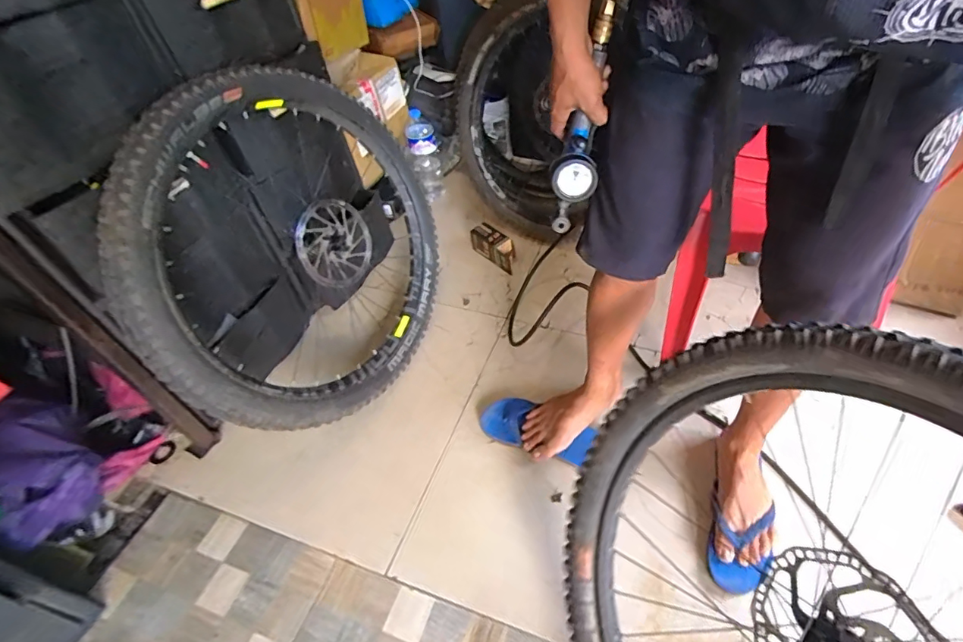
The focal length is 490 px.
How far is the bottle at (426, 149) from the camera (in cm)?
156.7
